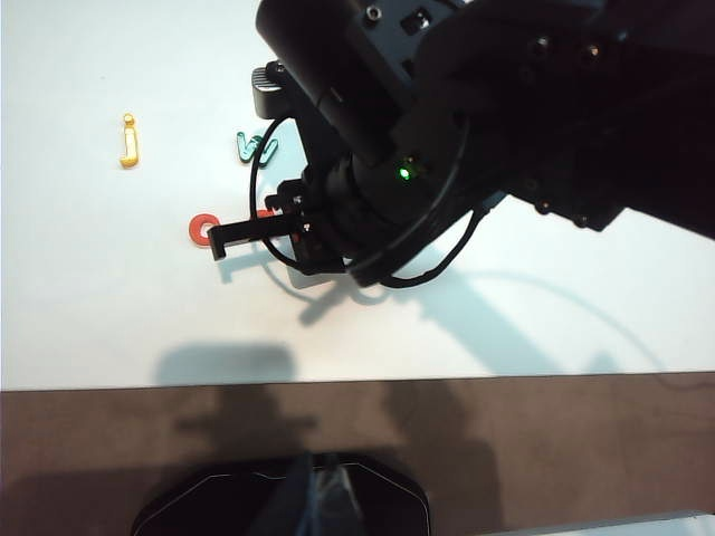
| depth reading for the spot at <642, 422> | 1218 millimeters |
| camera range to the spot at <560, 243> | 429 millimeters |
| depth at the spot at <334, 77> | 190 millimeters |
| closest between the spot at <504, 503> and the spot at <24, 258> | the spot at <24, 258> |
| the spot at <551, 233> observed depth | 430 millimeters |
